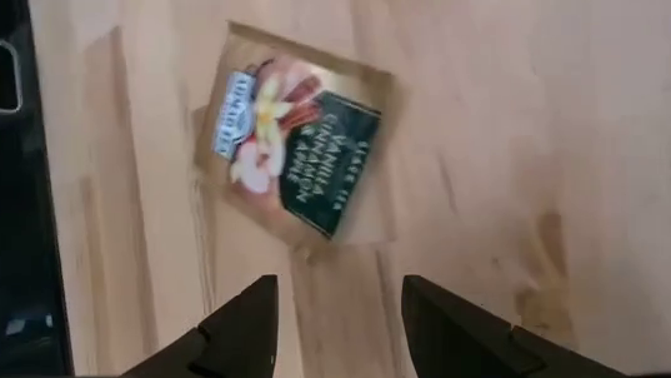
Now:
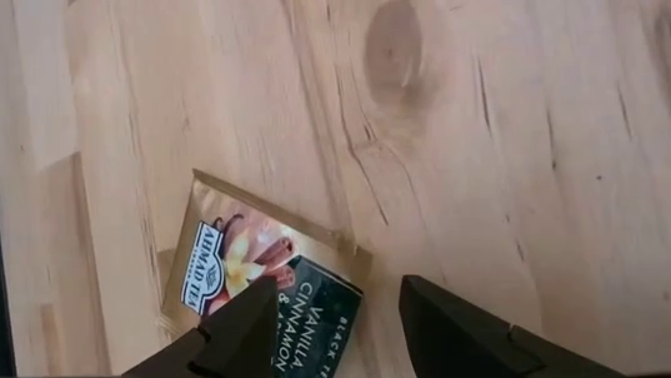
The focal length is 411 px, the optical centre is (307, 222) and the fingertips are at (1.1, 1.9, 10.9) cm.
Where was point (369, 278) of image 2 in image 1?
[388, 99]
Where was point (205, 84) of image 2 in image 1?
out of view
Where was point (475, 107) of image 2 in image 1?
out of view
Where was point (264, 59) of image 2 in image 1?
out of view
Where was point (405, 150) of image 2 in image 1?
out of view
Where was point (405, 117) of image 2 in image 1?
out of view
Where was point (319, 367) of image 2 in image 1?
[337, 191]
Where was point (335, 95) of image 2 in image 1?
out of view
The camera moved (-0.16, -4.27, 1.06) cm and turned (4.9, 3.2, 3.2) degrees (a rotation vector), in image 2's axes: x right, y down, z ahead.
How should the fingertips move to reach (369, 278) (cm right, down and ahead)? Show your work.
Same point in image 1: (388, 99)
Lens distortion: small
Without the rotation = (388, 99) rotated by (-4.9, -3.2, -3.2) degrees = (357, 134)
Disparity in y = 134 - 278 = -144 px
Pixels from centre = 134 - 222 = -88 px
Depth = (focal length * move down - pixels from centre * move ahead) / disparity = (411 * (-4.27) - (-88) * 1.06) / (-144) = (-1754.97 - (-93.28)) / (-144) = -1661.69 / (-144) = 11.5 cm
Right of the camera = (x - centre x) * depth / focal length = (369 - 307) * 11.5 / 411 = 1.7 cm
Down from the camera = (y - centre y) * depth / focal length = (278 - 222) * 11.5 / 411 = 1.6 cm
From the fingertips = (right, down, depth) - fingertips = (1.7, 1.6, 11.5) - (1.1, 1.9, 10.9) = (0.6, -0.3, 0.6) cm
Is that point where the fingertips would close? maybe
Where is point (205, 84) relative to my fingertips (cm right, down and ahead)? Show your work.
Same point in image 1: out of view, so can't triangulate
Estimated depth: about 15.3 cm
Right of the camera = (x - centre x) * depth / focal length = (205 - 307) * 15.3 / 411 = -3.8 cm
Down from the camera = (y - centre y) * depth / focal length = (84 - 222) * 15.3 / 411 = -5.1 cm
From the fingertips = (right, down, depth) - fingertips = (-3.8, -5.1, 15.3) - (1.1, 1.9, 10.9) = (-4.9, -7.0, 4.4) cm
Is that point where the fingertips would close? no
